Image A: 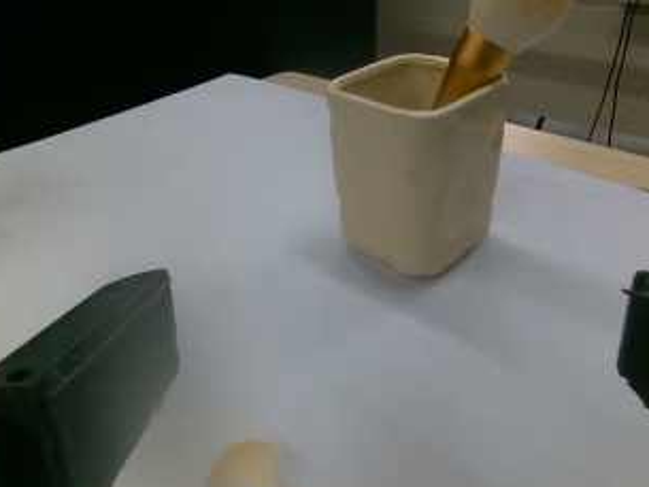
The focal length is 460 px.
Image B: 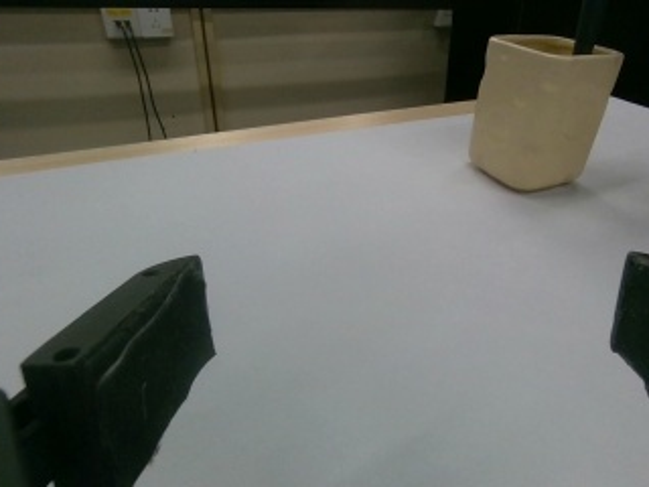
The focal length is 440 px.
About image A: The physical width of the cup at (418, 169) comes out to 4 inches.
